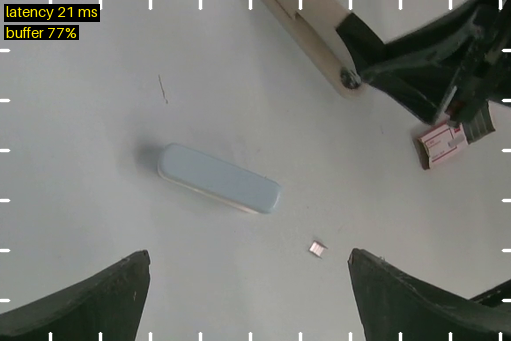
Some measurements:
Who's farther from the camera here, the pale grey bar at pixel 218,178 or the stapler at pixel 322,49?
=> the stapler
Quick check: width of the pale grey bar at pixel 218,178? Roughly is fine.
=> 3 centimeters
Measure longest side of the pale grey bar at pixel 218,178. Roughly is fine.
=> 10 centimeters
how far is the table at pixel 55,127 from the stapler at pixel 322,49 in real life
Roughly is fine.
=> 26 centimeters
